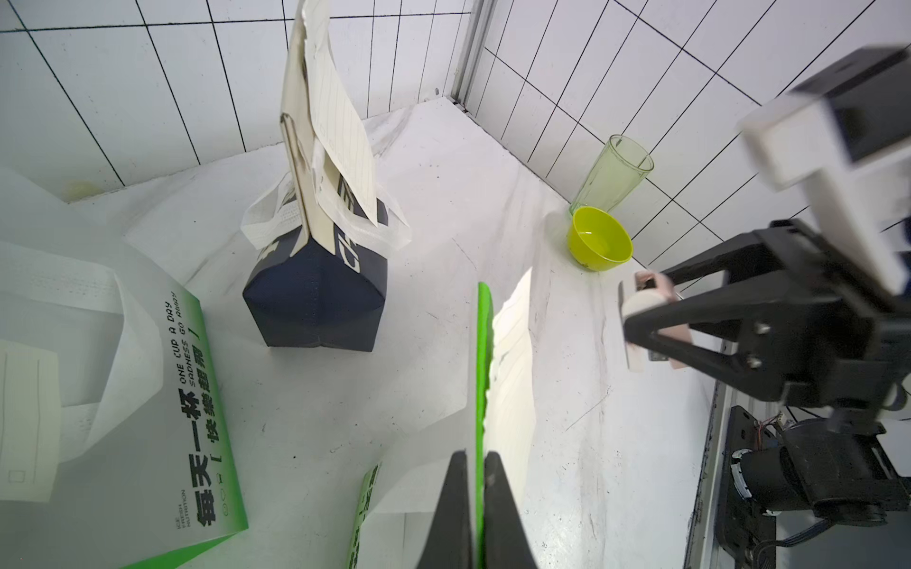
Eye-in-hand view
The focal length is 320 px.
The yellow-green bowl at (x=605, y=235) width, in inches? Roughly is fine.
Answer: 4
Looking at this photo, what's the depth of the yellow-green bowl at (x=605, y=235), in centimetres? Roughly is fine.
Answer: 56
